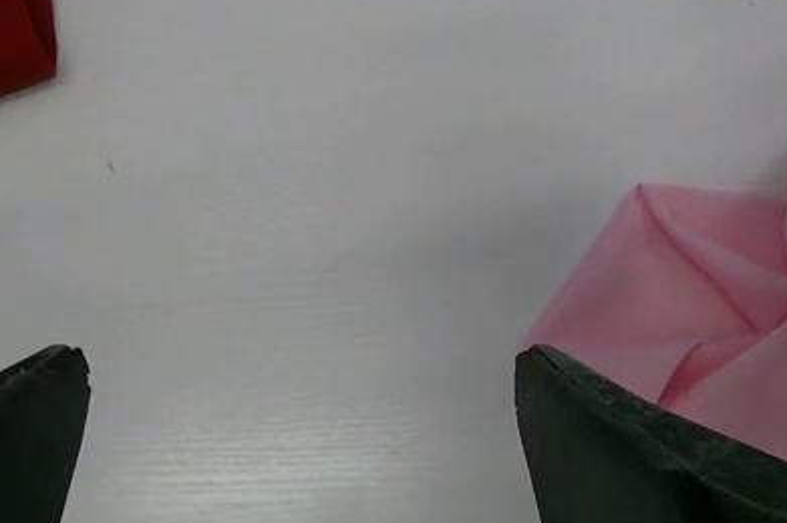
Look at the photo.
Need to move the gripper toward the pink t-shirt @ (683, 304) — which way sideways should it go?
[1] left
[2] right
2
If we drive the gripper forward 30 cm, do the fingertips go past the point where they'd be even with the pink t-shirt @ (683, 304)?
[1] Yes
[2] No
1
